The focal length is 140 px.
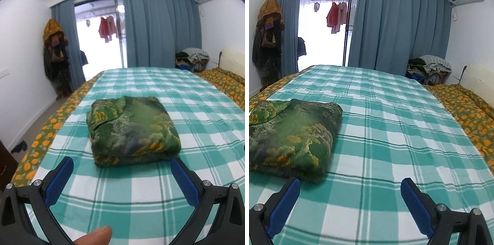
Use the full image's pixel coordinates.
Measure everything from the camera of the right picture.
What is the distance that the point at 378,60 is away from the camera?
2.128 m

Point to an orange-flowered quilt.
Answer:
(488,136)

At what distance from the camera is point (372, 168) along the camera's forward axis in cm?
37.2

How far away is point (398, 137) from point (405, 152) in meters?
0.086

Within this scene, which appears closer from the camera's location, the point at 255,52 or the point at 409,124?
the point at 409,124

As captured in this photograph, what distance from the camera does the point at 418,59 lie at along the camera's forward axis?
6.536ft

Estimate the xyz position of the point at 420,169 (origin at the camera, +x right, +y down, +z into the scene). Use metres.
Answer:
(0.160, 0.142, 0.396)

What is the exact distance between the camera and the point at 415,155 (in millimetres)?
451

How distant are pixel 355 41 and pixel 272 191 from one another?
2250mm

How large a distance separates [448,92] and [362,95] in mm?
1008

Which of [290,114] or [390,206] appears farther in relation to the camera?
[290,114]

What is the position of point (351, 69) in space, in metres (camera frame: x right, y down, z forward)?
(-0.227, -0.650, 1.603)

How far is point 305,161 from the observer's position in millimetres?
262

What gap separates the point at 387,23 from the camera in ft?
5.780

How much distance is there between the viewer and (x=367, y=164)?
384mm

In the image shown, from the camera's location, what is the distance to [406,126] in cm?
61.6

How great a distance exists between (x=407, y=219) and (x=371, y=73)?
1535 millimetres

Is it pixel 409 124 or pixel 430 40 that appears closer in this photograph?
pixel 409 124
